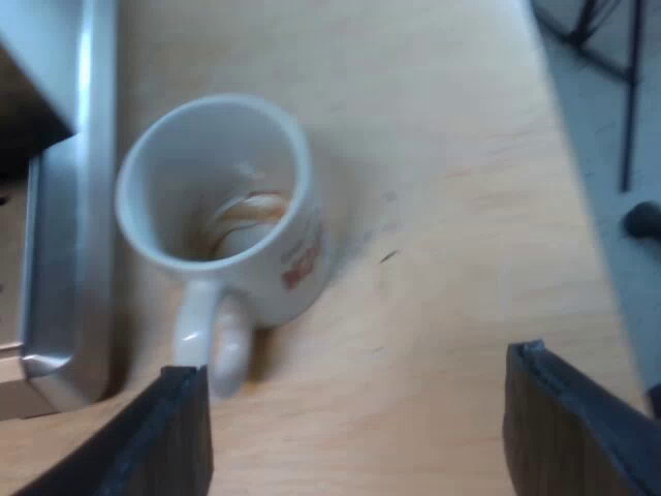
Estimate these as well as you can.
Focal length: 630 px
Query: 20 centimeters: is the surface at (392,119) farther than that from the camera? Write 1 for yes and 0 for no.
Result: 1
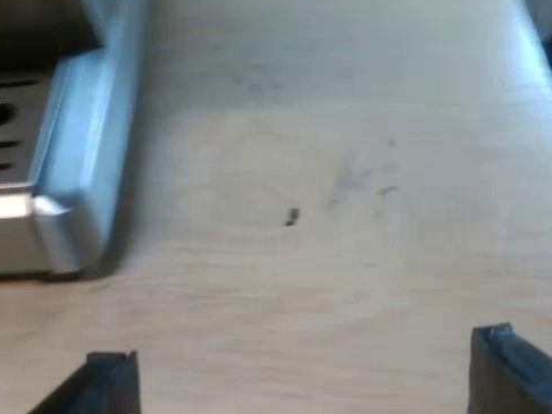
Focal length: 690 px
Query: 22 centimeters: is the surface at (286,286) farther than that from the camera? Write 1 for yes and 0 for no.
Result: 1
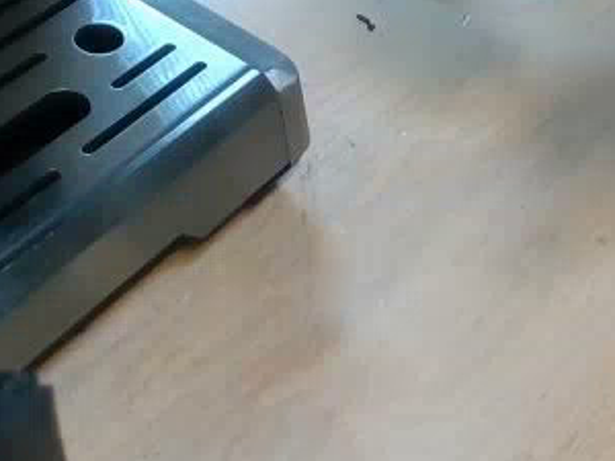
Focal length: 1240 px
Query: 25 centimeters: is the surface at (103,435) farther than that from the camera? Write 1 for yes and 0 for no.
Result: 1
